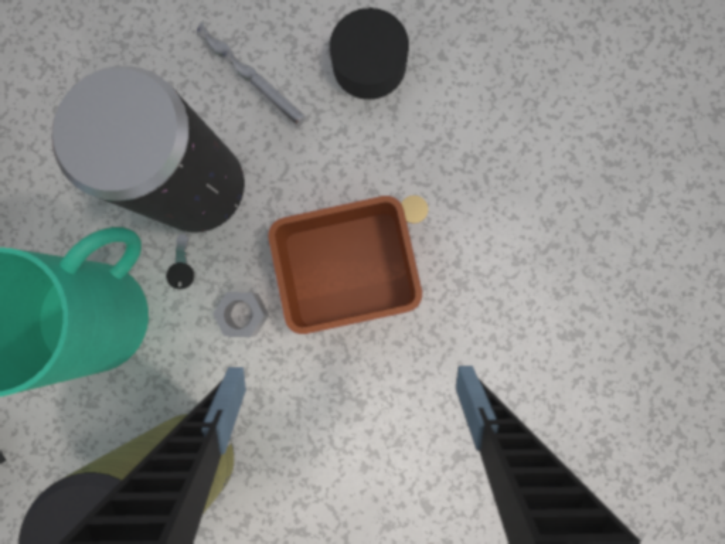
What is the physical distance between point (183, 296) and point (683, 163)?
1.287 ft

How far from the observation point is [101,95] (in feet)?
0.75

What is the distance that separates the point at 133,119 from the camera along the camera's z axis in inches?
8.92

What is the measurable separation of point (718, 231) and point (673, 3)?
18.1 cm

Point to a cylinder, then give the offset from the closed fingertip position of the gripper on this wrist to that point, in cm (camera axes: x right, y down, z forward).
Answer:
(368, 53), offset (0.9, -20.1, 14.5)

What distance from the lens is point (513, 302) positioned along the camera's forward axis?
1.058ft

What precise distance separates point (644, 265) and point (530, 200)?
3.81 inches

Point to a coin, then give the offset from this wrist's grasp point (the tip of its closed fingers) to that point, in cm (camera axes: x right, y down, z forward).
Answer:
(415,208), offset (4.5, -8.9, 15.8)

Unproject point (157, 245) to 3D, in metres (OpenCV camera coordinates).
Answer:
(-0.158, -0.020, 0.333)

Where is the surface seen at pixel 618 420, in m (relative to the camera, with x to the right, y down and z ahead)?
(0.185, 0.107, 0.314)

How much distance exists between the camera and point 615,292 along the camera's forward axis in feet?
1.05

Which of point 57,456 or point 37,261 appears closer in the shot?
point 37,261

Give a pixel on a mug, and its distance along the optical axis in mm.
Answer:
[89,312], 261 mm

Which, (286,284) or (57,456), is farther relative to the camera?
(57,456)

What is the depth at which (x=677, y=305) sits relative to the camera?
1.047 ft

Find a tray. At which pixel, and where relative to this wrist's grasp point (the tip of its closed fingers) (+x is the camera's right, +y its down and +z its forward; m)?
(344, 265), offset (-0.009, -0.046, 0.155)

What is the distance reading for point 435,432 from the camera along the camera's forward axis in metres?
0.32

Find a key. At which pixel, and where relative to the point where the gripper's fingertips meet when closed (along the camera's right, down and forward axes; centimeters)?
(180, 267), offset (-13.4, -4.5, 15.8)

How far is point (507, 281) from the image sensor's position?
32.4 cm

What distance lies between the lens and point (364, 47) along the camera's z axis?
0.32 meters

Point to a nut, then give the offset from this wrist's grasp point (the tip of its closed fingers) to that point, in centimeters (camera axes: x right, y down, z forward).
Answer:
(227, 315), offset (-9.5, -1.0, 14.8)

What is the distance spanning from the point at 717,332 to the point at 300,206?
1.056 feet
